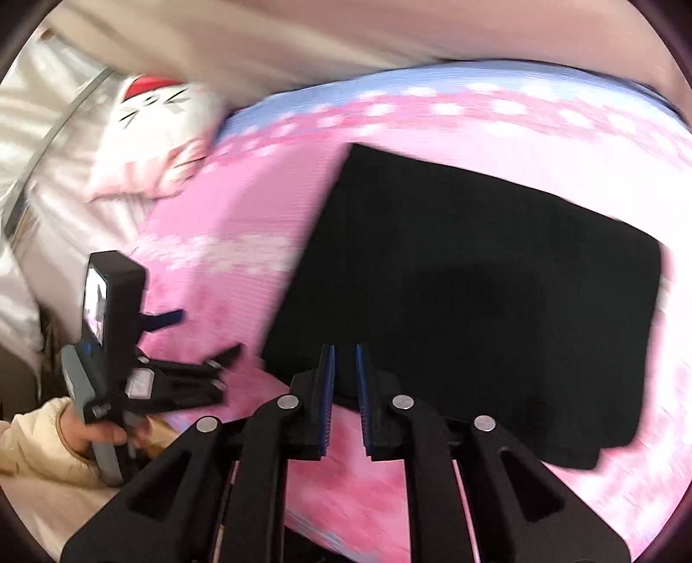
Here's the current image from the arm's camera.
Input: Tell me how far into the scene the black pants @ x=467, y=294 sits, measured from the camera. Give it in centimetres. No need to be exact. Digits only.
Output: 17
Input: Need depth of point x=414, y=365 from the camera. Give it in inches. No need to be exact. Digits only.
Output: 7
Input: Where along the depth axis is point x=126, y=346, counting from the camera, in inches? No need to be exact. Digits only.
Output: 4
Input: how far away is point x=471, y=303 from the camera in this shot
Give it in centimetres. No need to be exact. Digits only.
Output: 17
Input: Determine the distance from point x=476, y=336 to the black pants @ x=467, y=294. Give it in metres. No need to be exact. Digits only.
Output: 0.03
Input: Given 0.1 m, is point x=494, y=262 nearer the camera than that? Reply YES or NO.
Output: NO.
